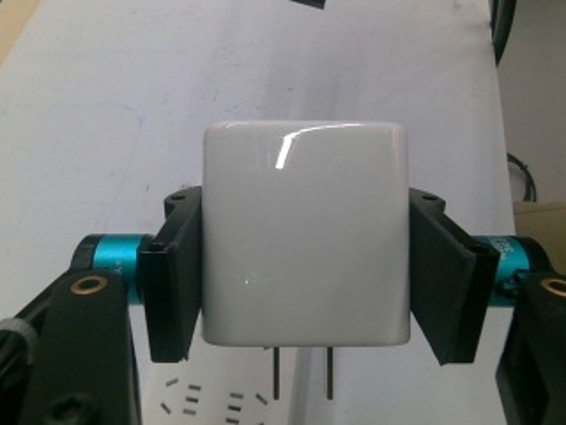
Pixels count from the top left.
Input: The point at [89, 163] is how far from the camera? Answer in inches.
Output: 13.2
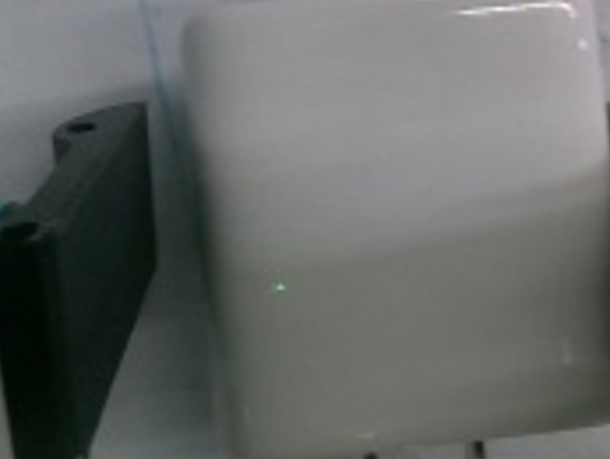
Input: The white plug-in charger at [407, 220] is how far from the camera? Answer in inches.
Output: 3.4
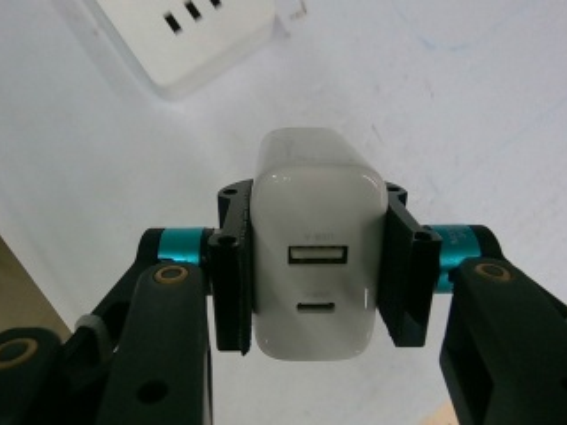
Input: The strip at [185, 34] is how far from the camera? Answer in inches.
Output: 8.6
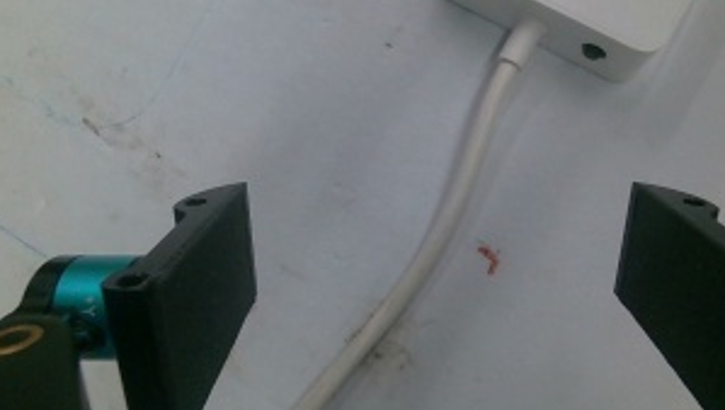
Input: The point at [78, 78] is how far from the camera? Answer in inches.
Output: 9.1
